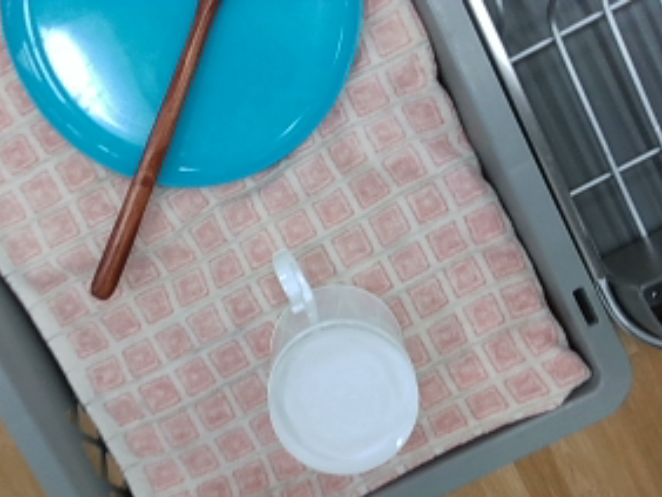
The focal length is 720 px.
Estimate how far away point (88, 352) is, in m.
0.399
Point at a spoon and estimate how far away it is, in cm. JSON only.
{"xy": [158, 146], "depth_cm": 35.6}
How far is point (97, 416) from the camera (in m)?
0.399
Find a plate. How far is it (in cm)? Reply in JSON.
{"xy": [231, 94], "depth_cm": 36.4}
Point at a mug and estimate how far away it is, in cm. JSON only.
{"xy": [343, 387], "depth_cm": 31.3}
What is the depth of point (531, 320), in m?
0.371
